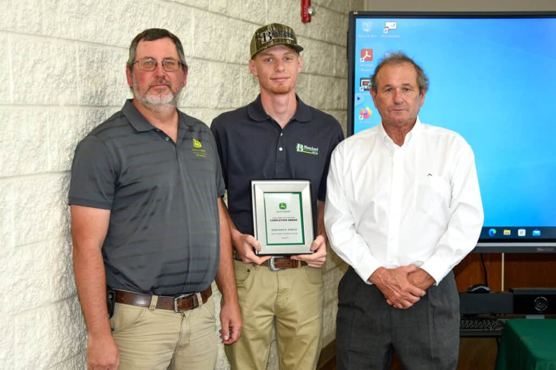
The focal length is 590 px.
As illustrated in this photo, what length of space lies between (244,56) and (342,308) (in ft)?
4.37

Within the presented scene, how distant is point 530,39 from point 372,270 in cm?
153

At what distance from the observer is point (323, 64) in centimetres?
377

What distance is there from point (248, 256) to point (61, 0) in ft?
3.49

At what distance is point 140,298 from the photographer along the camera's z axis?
1.76 metres

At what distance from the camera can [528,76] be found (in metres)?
2.83

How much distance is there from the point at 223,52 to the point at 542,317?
2013 millimetres

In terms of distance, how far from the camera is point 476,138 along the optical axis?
286 cm

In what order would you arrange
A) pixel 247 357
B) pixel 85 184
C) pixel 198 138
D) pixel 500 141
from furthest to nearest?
pixel 500 141, pixel 247 357, pixel 198 138, pixel 85 184

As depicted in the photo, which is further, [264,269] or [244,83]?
[244,83]

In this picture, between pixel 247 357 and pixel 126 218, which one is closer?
pixel 126 218

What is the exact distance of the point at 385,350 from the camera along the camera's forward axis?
213 centimetres

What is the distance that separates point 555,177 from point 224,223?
1703mm

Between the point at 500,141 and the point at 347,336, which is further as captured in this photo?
the point at 500,141

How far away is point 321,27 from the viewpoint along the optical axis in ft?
12.2

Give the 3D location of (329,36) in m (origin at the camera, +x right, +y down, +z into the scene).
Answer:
(0.34, -0.97, 3.86)

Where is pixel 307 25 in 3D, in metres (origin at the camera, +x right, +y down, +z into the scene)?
(0.18, -0.96, 3.53)

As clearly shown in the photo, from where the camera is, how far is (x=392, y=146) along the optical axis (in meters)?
2.16

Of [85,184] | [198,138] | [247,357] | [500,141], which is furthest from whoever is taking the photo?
[500,141]

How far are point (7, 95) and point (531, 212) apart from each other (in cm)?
235

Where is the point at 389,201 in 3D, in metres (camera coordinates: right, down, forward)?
(0.40, 0.06, 2.11)

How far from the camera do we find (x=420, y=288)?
2.05 meters

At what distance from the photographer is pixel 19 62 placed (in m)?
1.60
